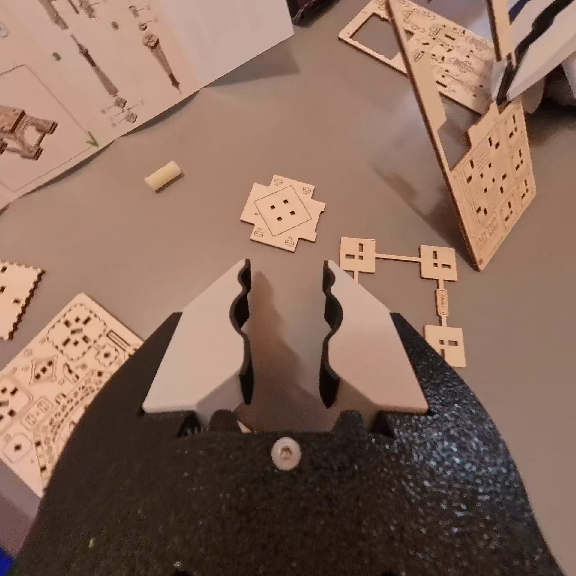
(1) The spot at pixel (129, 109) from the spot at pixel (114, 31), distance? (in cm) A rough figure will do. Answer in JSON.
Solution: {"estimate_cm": 4}
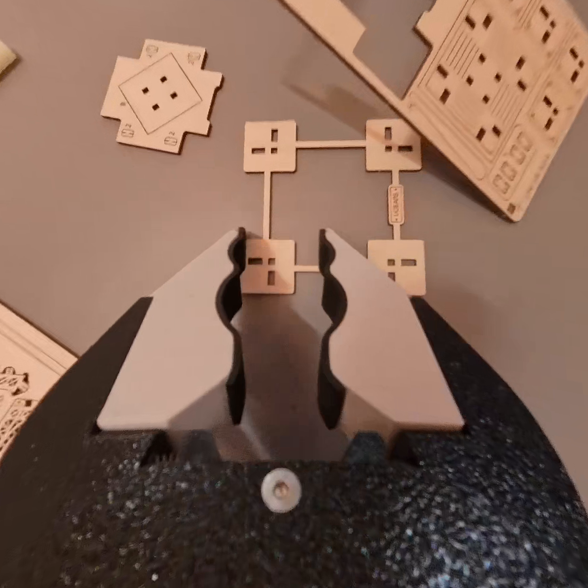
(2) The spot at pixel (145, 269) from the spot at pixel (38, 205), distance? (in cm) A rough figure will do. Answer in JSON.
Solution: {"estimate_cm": 7}
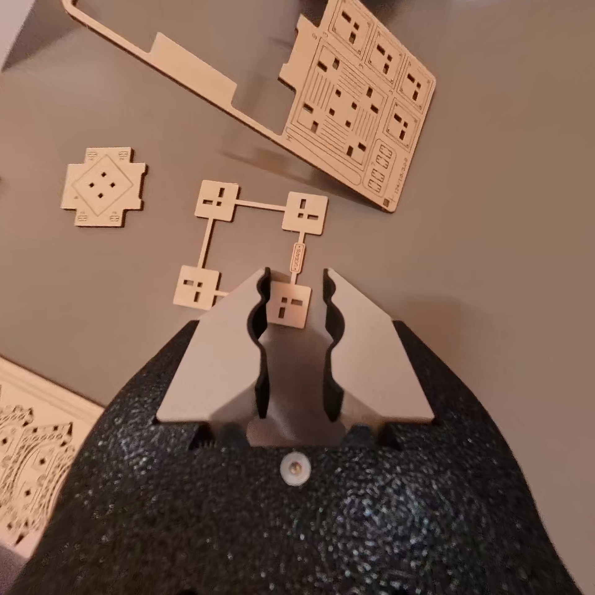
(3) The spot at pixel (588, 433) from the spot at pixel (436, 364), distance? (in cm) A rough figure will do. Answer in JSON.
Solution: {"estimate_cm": 13}
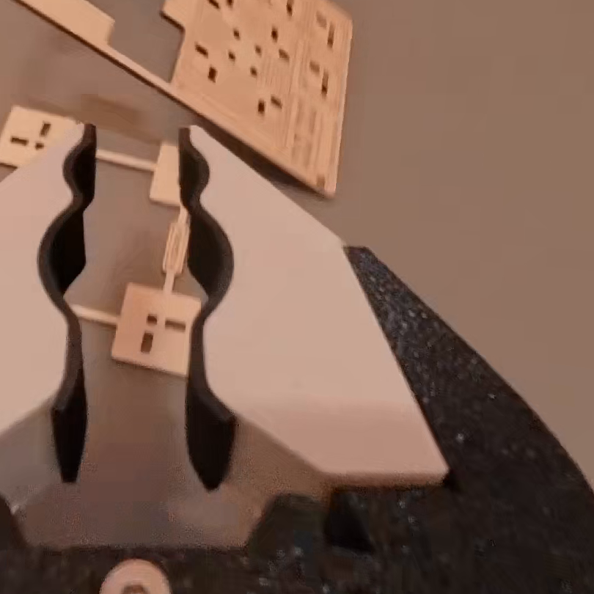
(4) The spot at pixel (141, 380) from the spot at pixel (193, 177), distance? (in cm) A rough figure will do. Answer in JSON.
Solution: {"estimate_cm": 9}
